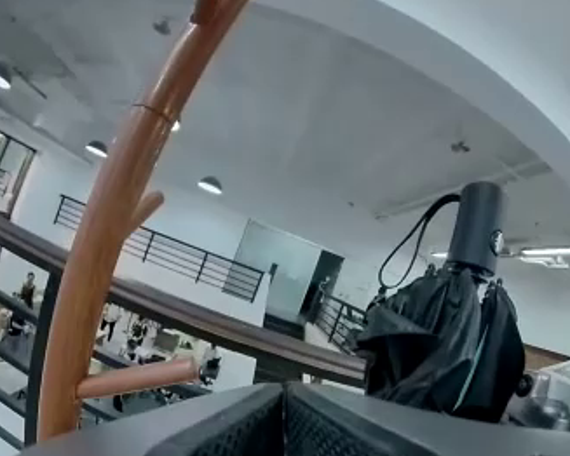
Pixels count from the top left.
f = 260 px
how about the spot at (492, 214), is it farther than 32 cm from the camera
A: No
B: Yes
A

How much extra distance from the camera does the spot at (506, 249) have compared with the spot at (480, 87)?
A: 327.0 cm
B: 175.6 cm
A

Please tell me whether the spot at (204, 254) or the spot at (441, 35) is farther from the camera.
A: the spot at (441, 35)
B: the spot at (204, 254)
B

Is the spot at (222, 286) further away from the camera than the spot at (441, 77)?
A: Yes
B: No
A

what's the real distance the spot at (441, 35) to the spot at (222, 286)
A: 1243.3 cm
B: 608.2 cm
C: 297.5 cm
D: 2541.7 cm
B

What is the distance between the spot at (492, 214) and the spot at (480, 87), measured point to point?
A: 270.4 cm
B: 122.8 cm
C: 182.2 cm
B

I'd like to know the distance between the spot at (506, 249) and the spot at (441, 77).
A: 495.2 cm
B: 281.5 cm
C: 160.1 cm
D: 91.0 cm
A

